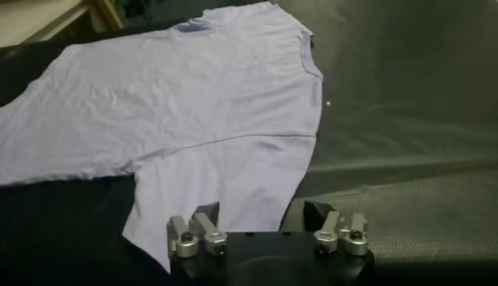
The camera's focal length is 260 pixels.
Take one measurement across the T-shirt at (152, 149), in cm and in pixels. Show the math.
True span ≈ 40.2 cm
Edge pixels: (20, 184), (322, 105)
Apparent span = √((322 - 20)² + (184 - 105)²) = 312 px
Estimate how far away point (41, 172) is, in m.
0.33
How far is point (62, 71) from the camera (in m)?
0.54
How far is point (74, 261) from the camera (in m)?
0.25
